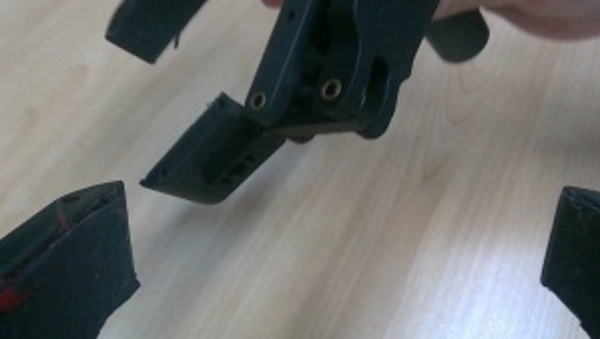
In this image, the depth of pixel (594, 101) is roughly 285 mm.
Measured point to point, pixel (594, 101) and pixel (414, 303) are 191 mm apart.
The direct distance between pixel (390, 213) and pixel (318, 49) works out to 137 mm.
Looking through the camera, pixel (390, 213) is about 234 mm away.
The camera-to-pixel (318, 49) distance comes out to 117 mm.
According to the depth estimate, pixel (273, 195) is 236 mm from the camera.
